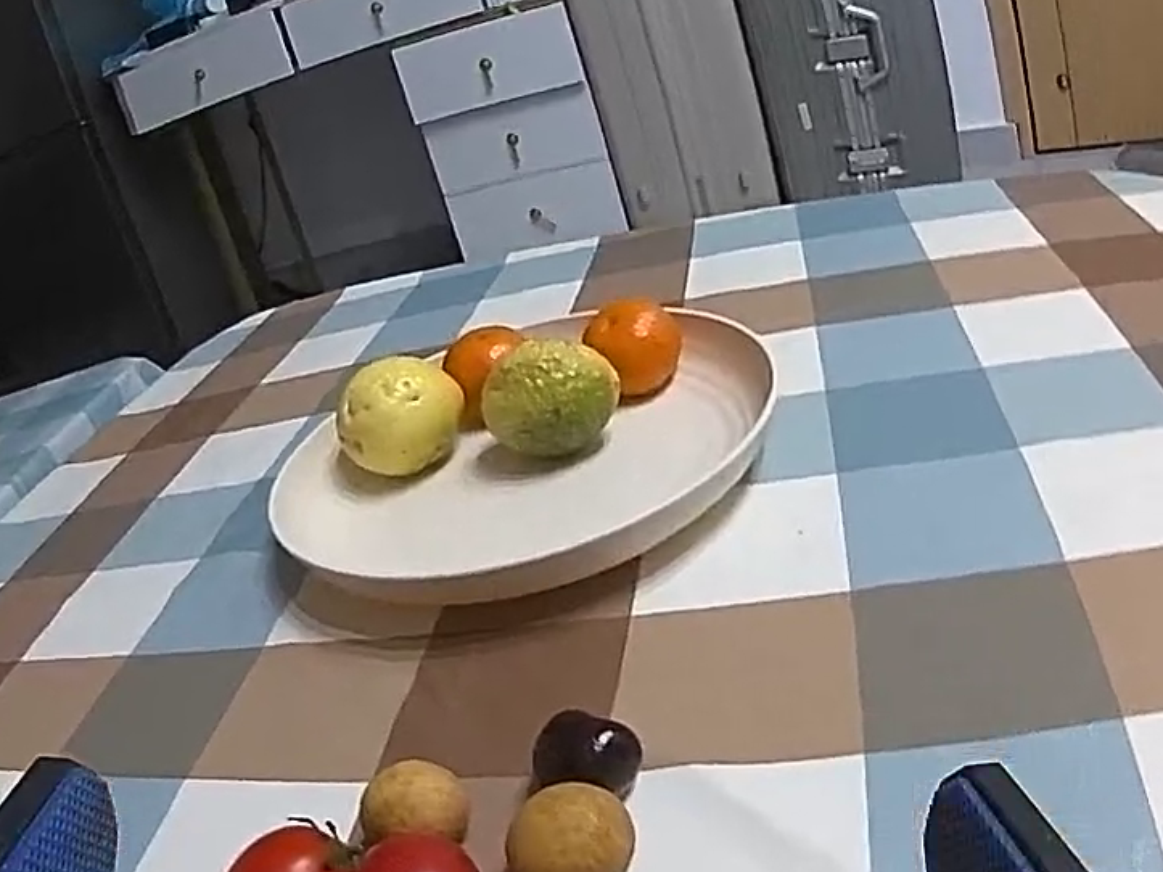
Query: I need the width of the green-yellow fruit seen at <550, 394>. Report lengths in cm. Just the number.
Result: 5
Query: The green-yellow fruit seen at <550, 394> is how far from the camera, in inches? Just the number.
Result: 14
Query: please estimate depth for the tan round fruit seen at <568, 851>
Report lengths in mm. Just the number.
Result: 198
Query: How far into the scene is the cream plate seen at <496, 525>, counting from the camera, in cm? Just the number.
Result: 36
